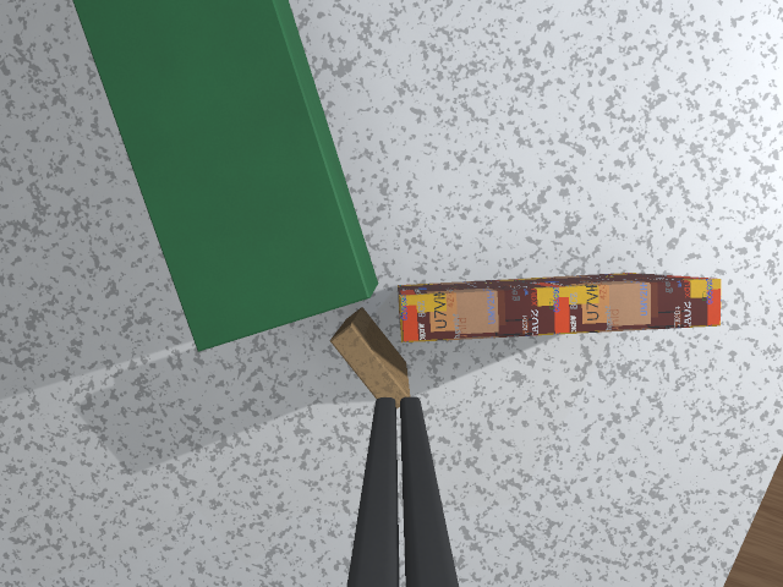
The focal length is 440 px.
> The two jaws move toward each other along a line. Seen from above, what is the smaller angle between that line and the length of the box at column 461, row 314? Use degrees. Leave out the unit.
2
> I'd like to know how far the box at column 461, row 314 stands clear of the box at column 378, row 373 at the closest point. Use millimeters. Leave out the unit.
12
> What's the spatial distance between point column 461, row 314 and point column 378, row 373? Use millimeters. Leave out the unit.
43
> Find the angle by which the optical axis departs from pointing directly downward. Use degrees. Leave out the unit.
5
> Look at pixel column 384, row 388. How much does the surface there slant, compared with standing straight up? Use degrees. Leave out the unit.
90
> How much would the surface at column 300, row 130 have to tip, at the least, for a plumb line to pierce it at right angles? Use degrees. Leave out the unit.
0
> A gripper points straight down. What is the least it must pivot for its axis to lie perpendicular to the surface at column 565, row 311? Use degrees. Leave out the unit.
0
